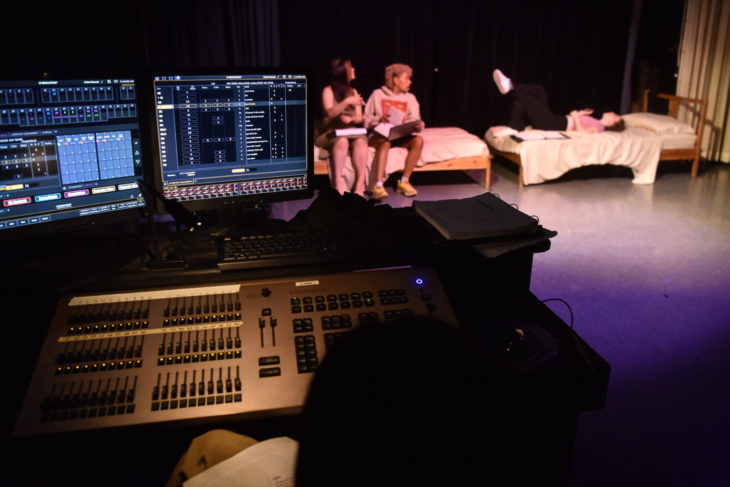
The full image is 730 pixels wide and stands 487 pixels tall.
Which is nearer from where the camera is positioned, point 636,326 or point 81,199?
point 81,199

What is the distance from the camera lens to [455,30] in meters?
6.26

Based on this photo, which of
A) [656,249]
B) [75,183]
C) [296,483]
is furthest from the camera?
[656,249]

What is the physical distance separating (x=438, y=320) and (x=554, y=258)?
10.1ft

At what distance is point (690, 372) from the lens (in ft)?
7.62

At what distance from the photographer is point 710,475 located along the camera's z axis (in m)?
1.79

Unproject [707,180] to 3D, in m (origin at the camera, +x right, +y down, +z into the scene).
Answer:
(3.24, -0.60, 5.35)

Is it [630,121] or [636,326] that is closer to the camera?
[636,326]

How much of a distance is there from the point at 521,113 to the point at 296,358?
5.01 meters

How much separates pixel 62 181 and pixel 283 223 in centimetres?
55

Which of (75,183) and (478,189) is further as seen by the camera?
(478,189)

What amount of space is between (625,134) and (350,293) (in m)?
4.89

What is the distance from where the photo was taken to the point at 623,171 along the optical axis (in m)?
5.74

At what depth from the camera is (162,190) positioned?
4.69 feet

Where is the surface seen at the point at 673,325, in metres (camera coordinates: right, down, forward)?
(1.46, 0.39, 2.70)

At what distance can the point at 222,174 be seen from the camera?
1.49 meters

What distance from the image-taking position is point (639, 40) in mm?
6706

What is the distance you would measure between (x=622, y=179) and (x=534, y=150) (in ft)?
3.53

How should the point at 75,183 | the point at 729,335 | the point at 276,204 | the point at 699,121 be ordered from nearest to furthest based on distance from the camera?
the point at 75,183, the point at 729,335, the point at 276,204, the point at 699,121

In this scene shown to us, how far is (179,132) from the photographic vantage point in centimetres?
141

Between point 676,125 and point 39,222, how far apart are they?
223 inches

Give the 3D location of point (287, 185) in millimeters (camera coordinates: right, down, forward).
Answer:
(-210, -158, 1557)

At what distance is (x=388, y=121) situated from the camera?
16.7ft
